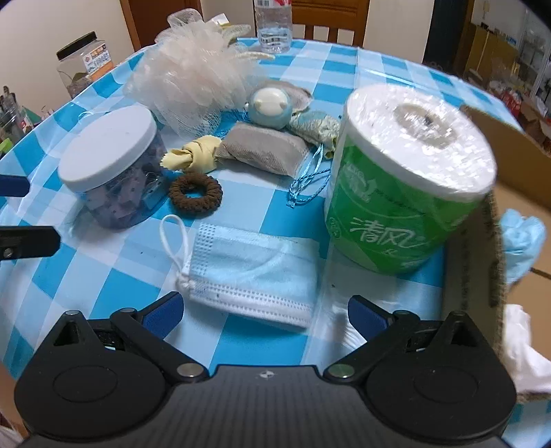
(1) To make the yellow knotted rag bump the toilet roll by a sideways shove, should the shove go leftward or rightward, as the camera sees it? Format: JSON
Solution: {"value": "rightward"}
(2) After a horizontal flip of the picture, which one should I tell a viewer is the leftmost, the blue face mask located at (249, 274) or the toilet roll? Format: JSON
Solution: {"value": "the toilet roll"}
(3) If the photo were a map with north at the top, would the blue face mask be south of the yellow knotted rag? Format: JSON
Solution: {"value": "yes"}
